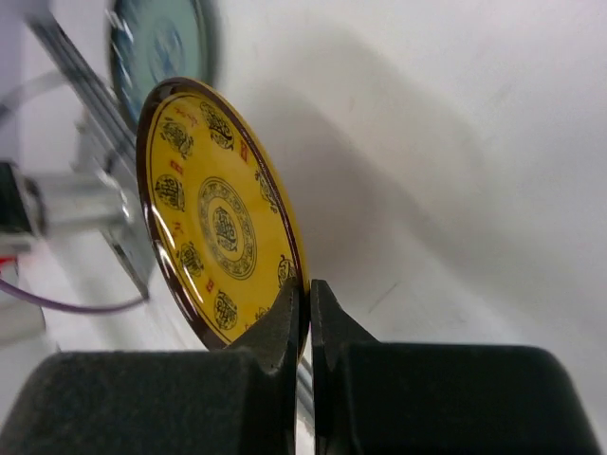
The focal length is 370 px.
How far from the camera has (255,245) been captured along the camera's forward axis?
17.7 cm

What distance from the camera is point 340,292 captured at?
9.15 inches

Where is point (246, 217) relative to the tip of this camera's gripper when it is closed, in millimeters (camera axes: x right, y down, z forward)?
(-27, -29, 29)

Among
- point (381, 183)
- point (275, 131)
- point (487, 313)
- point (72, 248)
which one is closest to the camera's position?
point (487, 313)

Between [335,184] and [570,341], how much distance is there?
0.447 feet

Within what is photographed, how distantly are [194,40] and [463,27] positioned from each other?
19.2cm

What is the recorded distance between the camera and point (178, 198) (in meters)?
0.205

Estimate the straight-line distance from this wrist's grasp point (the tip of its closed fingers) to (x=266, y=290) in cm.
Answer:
3.2

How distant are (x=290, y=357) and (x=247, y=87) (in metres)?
0.219

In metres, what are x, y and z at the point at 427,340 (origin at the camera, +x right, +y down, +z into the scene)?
(0.064, 0.060, 0.200)

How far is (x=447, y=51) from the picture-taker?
0.166m

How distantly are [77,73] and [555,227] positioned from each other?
0.480 metres

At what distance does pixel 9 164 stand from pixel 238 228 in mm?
249

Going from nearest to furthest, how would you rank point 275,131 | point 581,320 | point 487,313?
point 581,320 → point 487,313 → point 275,131

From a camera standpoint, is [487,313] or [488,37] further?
[487,313]

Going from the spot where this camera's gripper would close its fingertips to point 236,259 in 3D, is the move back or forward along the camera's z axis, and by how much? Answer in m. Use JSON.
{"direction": "forward", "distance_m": 0.041}

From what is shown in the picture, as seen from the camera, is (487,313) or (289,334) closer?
(289,334)

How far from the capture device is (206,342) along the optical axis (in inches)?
7.84

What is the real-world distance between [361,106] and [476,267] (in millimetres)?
101

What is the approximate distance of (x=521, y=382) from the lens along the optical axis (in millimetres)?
32

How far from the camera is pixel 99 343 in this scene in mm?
547

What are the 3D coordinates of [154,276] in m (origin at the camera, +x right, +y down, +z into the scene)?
(-0.159, 0.048, 0.383)

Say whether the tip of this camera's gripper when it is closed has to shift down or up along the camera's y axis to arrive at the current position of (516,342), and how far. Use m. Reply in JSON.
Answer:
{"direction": "down", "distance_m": 0.029}

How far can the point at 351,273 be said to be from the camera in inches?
8.84

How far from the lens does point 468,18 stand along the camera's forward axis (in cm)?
15.8

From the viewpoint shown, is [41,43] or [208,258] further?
[41,43]

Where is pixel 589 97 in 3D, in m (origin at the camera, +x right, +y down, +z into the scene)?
(0.105, -0.049, 0.137)
